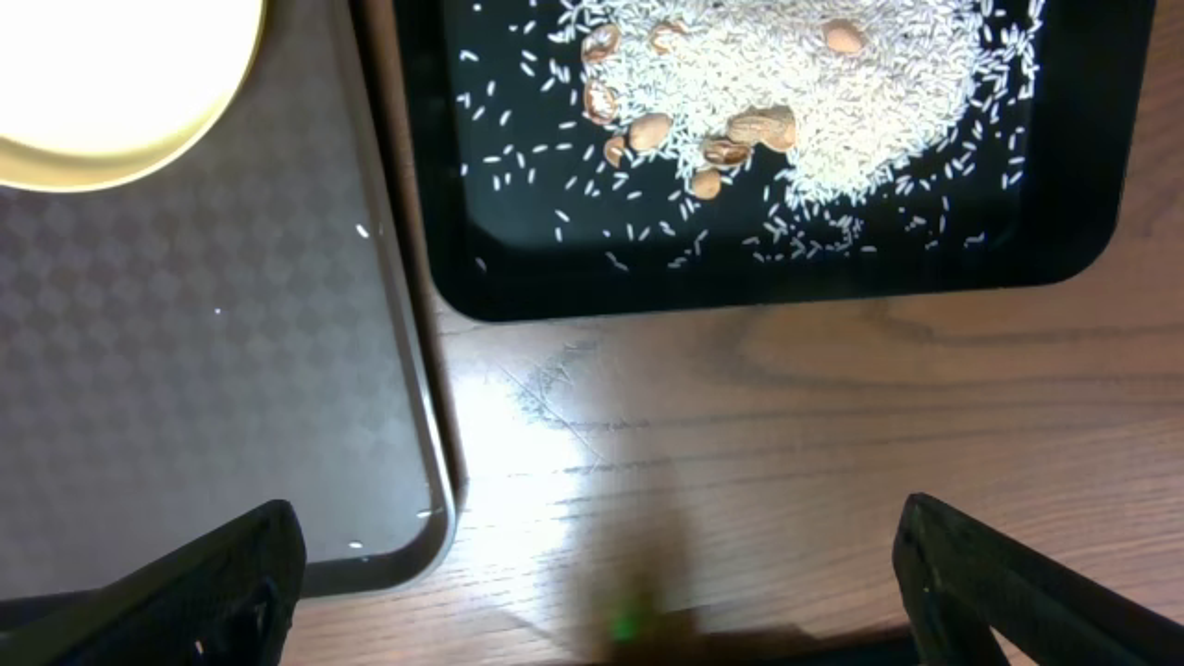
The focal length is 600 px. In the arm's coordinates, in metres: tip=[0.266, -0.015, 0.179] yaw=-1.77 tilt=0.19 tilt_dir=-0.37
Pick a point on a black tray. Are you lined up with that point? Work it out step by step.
Black tray: pixel (511, 276)
Where the gripper would land: (576, 324)
Error right in the image ≈ -0.029 m
Error up in the image ≈ 0.014 m
Image right, in the arm's axes = (cos(yaw), sin(yaw)) = (cos(-1.77), sin(-1.77)) = (-0.198, -0.980)
Image up, in the arm's axes = (-sin(yaw), cos(yaw)) = (0.980, -0.198)
Move = error right · image right + error up · image up = -0.029 · (-0.198, -0.980) + 0.014 · (0.980, -0.198) = (0.019, 0.026) m
New position = tip + move = (0.266, -0.015) + (0.019, 0.026) = (0.285, 0.011) m
Distance to move = √(0.019² + 0.026²) = 0.032 m
Lined up (within 0.02 m)? 0.032 ≥ 0.02, so no
